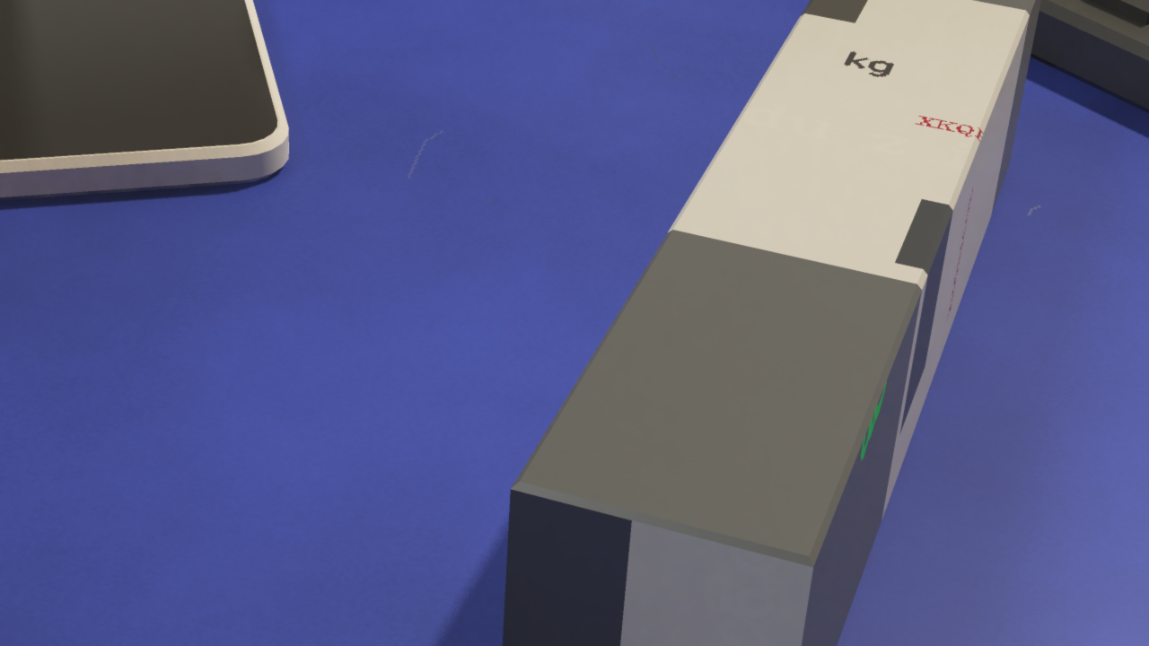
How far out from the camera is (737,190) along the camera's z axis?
316 millimetres

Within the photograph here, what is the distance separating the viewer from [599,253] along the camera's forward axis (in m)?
0.381

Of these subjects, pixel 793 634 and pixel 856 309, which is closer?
pixel 793 634

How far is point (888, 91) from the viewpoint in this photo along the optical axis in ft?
1.137

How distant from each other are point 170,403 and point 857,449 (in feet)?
0.401

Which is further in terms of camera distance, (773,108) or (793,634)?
(773,108)

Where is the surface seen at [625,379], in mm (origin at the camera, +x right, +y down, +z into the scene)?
(7, 7, 273)

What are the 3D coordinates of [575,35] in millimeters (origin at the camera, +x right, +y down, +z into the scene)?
(0, -62, 455)

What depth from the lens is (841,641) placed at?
0.298 meters

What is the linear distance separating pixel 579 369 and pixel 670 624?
0.098 meters

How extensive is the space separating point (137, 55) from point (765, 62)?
0.130m

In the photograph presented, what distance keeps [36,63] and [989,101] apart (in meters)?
0.185

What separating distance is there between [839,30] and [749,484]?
0.131 meters

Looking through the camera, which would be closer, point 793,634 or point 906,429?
point 793,634

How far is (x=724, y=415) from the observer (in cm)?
26.8

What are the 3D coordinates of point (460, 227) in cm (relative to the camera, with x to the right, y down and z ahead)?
(-2.1, -1.7, 38.6)

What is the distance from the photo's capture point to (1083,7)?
449 mm

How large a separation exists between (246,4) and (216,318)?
0.348 ft

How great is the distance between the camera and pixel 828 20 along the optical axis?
1.207ft

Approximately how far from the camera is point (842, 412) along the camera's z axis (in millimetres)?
270

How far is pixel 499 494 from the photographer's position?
32.1 centimetres

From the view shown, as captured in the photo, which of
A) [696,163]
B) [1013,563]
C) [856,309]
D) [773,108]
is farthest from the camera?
[696,163]

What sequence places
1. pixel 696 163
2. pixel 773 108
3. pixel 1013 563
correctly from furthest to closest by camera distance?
pixel 696 163 → pixel 773 108 → pixel 1013 563
